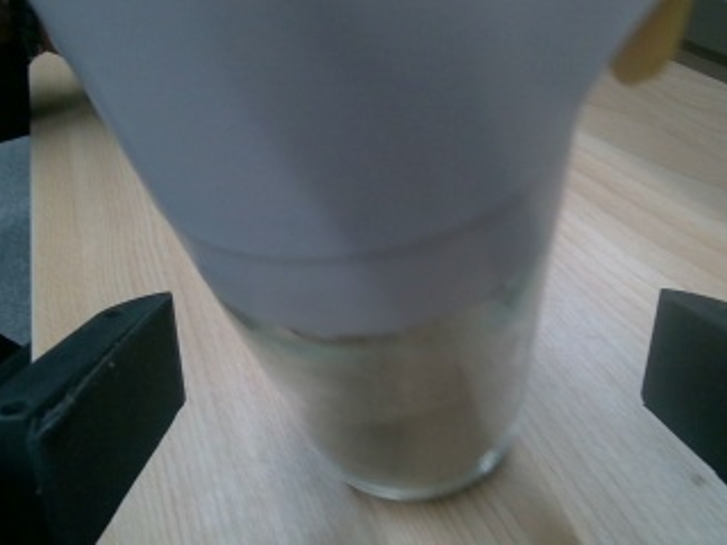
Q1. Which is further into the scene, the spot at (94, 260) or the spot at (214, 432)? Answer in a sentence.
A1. From the camera's viewpoint, the farther of the spot at (94, 260) and the spot at (214, 432) is the spot at (94, 260).

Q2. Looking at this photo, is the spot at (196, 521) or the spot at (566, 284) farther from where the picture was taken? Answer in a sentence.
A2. Ranking the spot at (196, 521) and the spot at (566, 284) by depth, the farther comes out as the spot at (566, 284).

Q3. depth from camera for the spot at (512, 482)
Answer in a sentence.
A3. Relative to the camera, the spot at (512, 482) sits at a depth of 0.130 meters.

